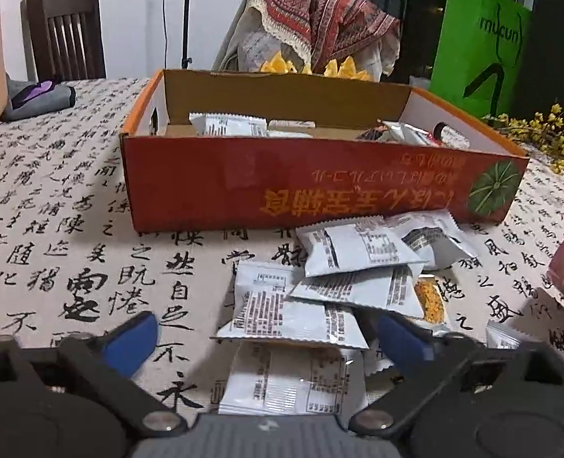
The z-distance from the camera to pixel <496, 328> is 17.1 cm.
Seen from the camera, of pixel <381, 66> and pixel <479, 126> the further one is pixel <381, 66>.
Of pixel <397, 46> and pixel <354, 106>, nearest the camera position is pixel <354, 106>.
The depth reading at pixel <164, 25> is 153.5 cm.
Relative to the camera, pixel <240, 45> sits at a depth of 109.5 cm.
